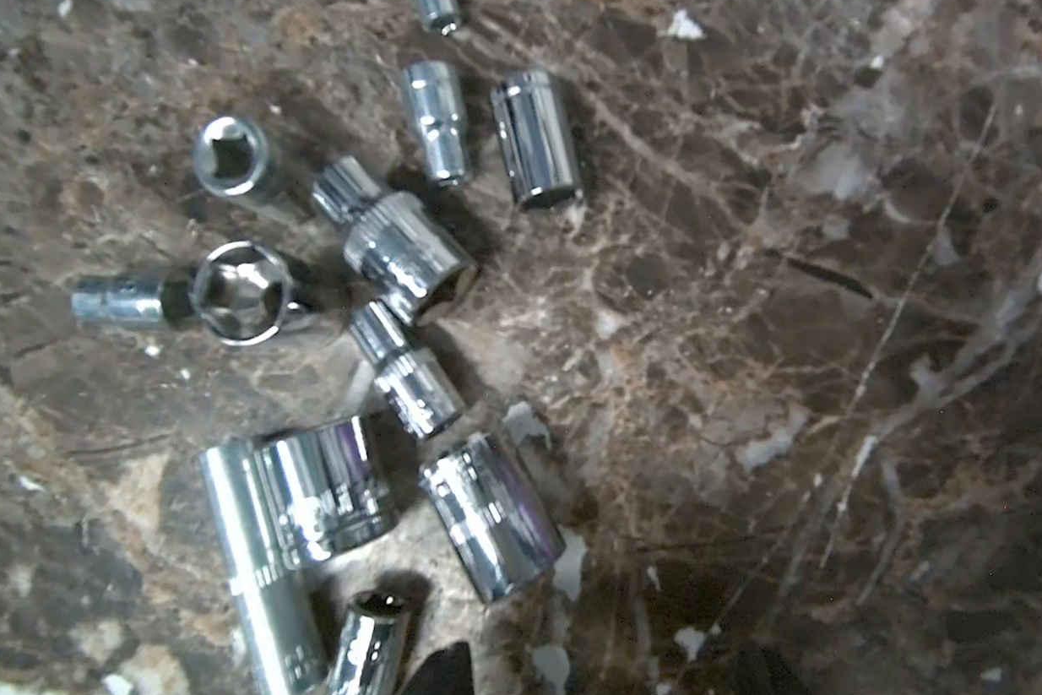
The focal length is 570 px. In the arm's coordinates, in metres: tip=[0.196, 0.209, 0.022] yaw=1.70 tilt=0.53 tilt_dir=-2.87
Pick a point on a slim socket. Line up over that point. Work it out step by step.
Slim socket: pixel (358, 677)
Spot straight below the gripper: (605, 634)
Offset right in the picture ≈ -0.043 m
Offset up in the picture ≈ -0.005 m
Picture right, in the arm's axes = (cos(yaw), sin(yaw)) = (cos(1.70), sin(1.70)) = (-0.129, 0.992)
Picture up, in the arm's axes = (-sin(yaw), cos(yaw)) = (-0.992, -0.129)
Move = offset right · picture right + offset up · picture up = -0.043 · (-0.129, 0.992) + (-0.005) · (-0.992, -0.129) = (0.011, -0.042) m
New position = tip + move = (0.196, 0.209) + (0.011, -0.042) = (0.207, 0.167) m
Distance to move = √(0.011² + (-0.042)²) = 0.043 m
Lined up before the move (within 0.02 m)? 0.043 ≥ 0.02, so no
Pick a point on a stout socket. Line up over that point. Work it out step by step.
Stout socket: pixel (492, 519)
Spot straight below the gripper: (605, 634)
Offset right in the picture ≈ -0.017 m
Offset up in the picture ≈ 0.022 m
Picture right, in the arm's axes = (cos(yaw), sin(yaw)) = (cos(1.70), sin(1.70)) = (-0.129, 0.992)
Picture up, in the arm's axes = (-sin(yaw), cos(yaw)) = (-0.992, -0.129)
Move = offset right · picture right + offset up · picture up = -0.017 · (-0.129, 0.992) + 0.022 · (-0.992, -0.129) = (-0.020, -0.020) m
New position = tip + move = (0.196, 0.209) + (-0.020, -0.020) = (0.176, 0.189) m
Distance to move = √((-0.020)² + (-0.020)²) = 0.028 m
Lined up before the move (within 0.02 m)? 0.028 ≥ 0.02, so no
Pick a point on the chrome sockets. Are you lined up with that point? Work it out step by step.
Chrome sockets: pixel (406, 255)
Spot straight below the gripper: (605, 634)
Offset right in the picture ≈ -0.033 m
Offset up in the picture ≈ 0.064 m
Picture right, in the arm's axes = (cos(yaw), sin(yaw)) = (cos(1.70), sin(1.70)) = (-0.129, 0.992)
Picture up, in the arm's axes = (-sin(yaw), cos(yaw)) = (-0.992, -0.129)
Move = offset right · picture right + offset up · picture up = -0.033 · (-0.129, 0.992) + 0.064 · (-0.992, -0.129) = (-0.059, -0.041) m
New position = tip + move = (0.196, 0.209) + (-0.059, -0.041) = (0.137, 0.168) m
Distance to move = √((-0.059)² + (-0.041)²) = 0.072 m
Lined up (within 0.02 m)? 0.072 ≥ 0.02, so no
